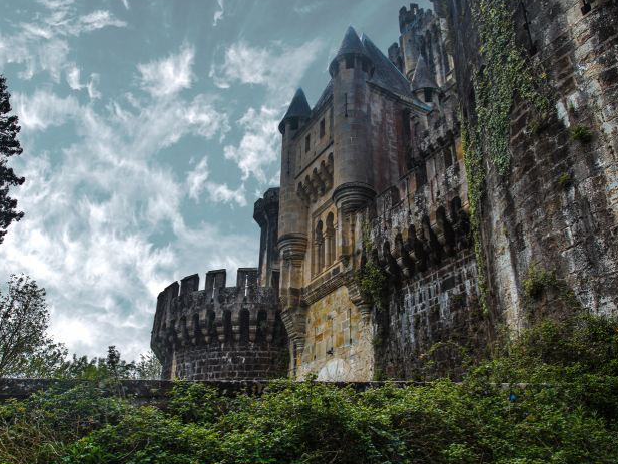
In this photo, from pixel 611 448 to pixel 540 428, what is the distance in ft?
2.05

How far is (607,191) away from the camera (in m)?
6.93

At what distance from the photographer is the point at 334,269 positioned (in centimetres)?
1800

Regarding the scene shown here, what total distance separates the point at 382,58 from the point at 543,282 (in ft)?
59.8

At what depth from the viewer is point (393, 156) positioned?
19.5 meters

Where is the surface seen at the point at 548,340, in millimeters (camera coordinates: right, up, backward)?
(2981, -1347, -6899)

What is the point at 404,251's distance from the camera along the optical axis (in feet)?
49.5

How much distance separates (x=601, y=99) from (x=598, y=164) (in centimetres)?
93

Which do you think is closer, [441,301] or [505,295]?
[505,295]

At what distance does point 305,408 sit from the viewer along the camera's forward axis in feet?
17.7

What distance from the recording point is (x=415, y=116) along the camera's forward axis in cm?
2103

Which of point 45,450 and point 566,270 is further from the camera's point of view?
point 566,270

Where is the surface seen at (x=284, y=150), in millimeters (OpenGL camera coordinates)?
(-983, 3355, -23294)

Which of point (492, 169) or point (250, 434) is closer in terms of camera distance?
point (250, 434)

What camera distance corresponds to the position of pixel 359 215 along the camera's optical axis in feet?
57.6

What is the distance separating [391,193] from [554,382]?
10.4 meters

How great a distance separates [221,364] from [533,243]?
16.0m

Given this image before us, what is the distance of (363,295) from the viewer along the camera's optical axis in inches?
638

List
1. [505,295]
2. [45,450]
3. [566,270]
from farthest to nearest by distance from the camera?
[505,295] > [566,270] > [45,450]

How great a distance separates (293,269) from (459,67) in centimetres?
1037

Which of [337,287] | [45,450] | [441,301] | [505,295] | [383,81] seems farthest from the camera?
[383,81]

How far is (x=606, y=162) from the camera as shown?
7044 mm

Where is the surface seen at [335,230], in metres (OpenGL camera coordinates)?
(0.89, 0.04, -19.14)
